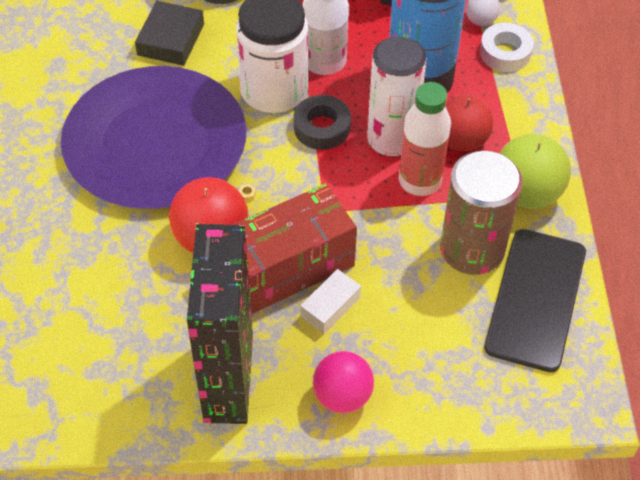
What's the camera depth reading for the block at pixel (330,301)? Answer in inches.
44.4 inches
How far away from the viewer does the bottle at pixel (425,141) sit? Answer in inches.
45.4 inches
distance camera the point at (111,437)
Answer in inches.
42.0 inches
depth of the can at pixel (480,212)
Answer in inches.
42.6 inches
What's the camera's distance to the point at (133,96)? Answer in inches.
50.8 inches
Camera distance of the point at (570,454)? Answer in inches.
42.5 inches
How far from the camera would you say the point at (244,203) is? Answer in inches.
45.5 inches
